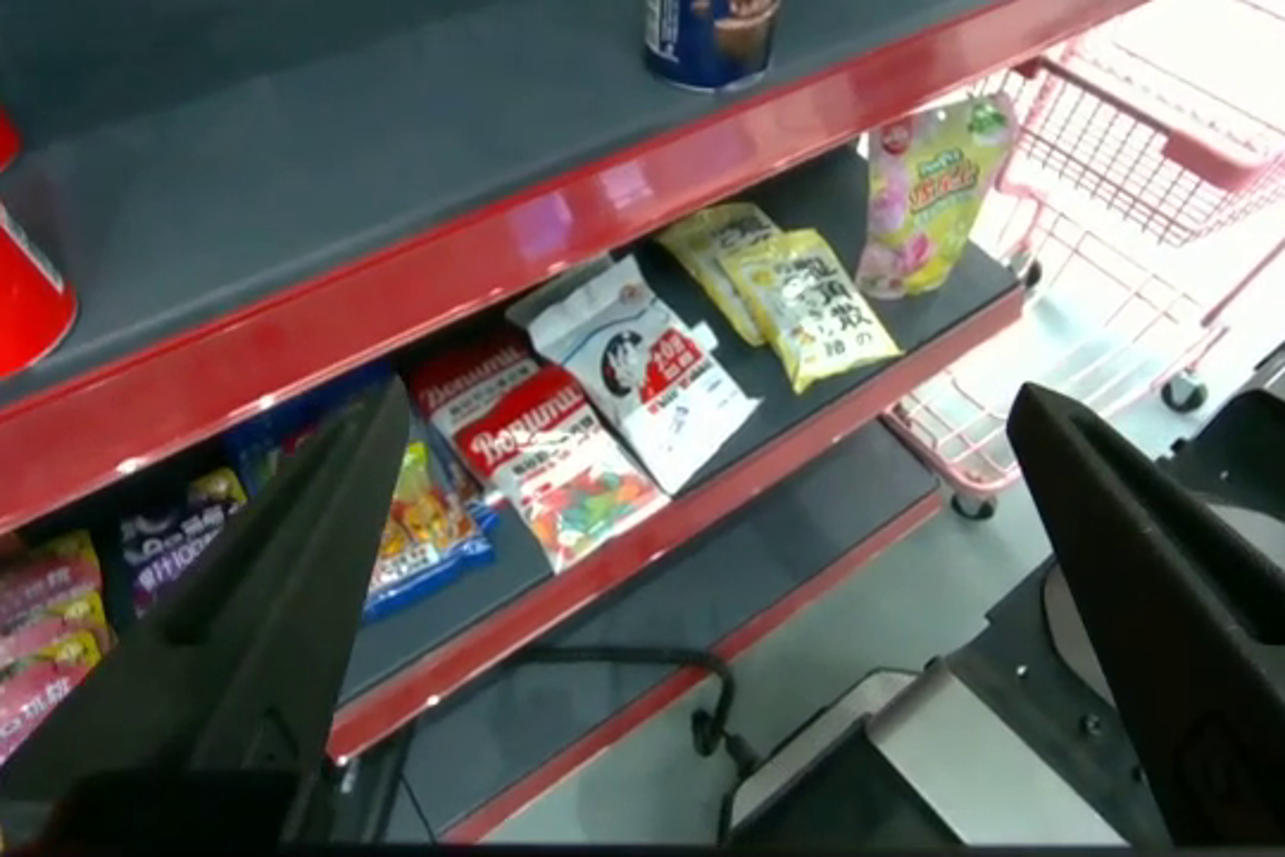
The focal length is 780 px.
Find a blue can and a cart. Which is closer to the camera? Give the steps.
Blue can: at (729, 55), depth ≈ 37.2 cm
Cart: at (1176, 167), depth ≈ 75.7 cm
Compare the depths: 37.2 < 75.7
Answer: blue can
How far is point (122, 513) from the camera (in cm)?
67.2
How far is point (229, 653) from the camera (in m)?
0.08
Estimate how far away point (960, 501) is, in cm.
128.6
